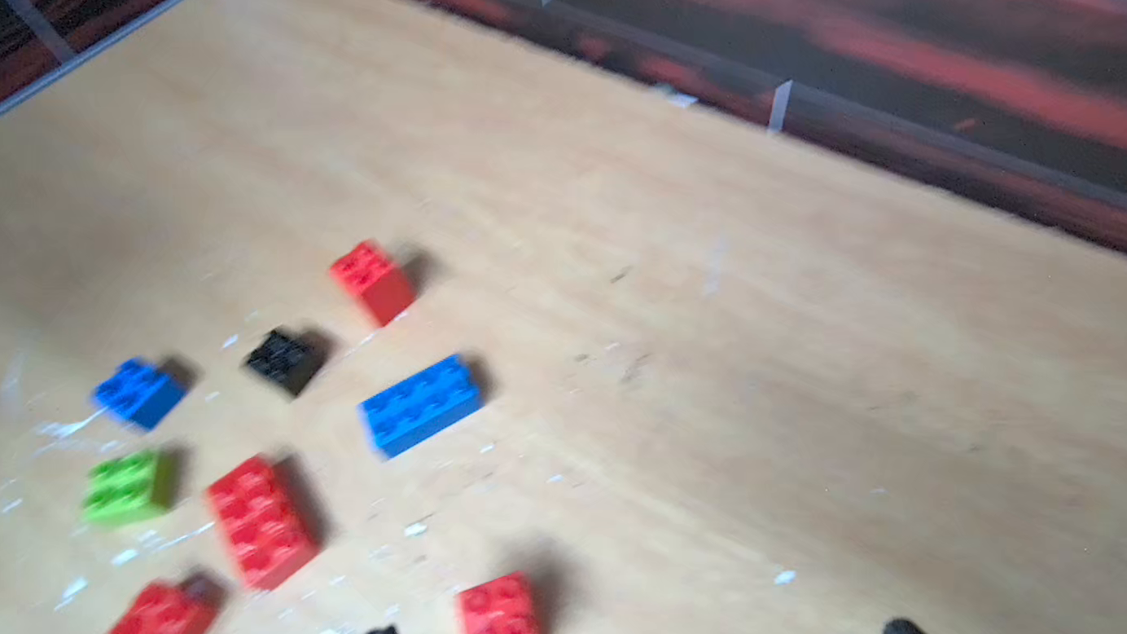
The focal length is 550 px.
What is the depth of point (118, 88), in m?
0.514
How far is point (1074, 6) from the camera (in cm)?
30.3
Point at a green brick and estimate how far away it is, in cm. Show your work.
Position in the image: (129, 495)
Edges: (120, 459), (132, 522)
Span in pixels = sqrt((132 - 120)**2 + (522 - 459)**2) = 64 px
Real span ~ 3.4 cm
Distance = focal length * real span / span in pixels = 550 * 3.4 / 64 = 29.2 cm
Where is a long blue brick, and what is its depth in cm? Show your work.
Position in the image: (428, 399)
Edges: (370, 433), (472, 380)
Span in pixels = sqrt((472 - 370)**2 + (433 - 380)**2) = 115 px
Real span ~ 6.4 cm
Distance = focal length * real span / span in pixels = 550 * 6.4 / 115 = 30.6 cm
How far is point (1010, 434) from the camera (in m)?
0.328
